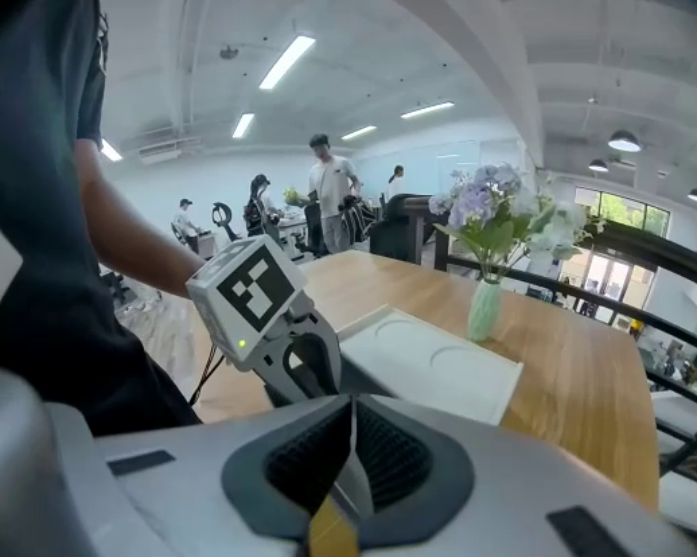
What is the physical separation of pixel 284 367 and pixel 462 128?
539.9 cm

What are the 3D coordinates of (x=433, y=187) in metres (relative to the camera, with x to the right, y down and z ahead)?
(1.999, -2.173, 4.421)

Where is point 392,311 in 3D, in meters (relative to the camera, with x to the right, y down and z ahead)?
(0.081, 0.061, 0.369)

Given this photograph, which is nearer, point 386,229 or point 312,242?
point 386,229

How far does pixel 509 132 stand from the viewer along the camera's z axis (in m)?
2.977

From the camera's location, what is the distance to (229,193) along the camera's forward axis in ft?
13.990

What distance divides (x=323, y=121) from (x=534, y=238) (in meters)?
5.974

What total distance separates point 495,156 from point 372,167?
3129 mm

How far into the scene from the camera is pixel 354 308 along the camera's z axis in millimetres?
536

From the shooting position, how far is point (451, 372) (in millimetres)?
224

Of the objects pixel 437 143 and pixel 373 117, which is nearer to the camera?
pixel 437 143

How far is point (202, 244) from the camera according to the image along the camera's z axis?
4132 millimetres

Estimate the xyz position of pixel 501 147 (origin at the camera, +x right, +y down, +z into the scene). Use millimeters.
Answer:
(3090, -2755, 3208)

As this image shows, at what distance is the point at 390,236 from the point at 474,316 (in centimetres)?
74.6

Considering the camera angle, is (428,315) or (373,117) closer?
(428,315)

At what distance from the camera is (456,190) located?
1.068 ft

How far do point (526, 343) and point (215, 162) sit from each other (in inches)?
226.54

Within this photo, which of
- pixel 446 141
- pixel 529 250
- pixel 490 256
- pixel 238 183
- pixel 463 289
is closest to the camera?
pixel 529 250

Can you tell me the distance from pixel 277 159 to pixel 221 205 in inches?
168.32

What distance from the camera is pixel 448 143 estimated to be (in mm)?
3870

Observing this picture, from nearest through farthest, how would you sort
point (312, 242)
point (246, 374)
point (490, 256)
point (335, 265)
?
point (490, 256) < point (246, 374) < point (335, 265) < point (312, 242)

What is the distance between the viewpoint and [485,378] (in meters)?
0.202

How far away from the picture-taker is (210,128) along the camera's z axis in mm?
3570
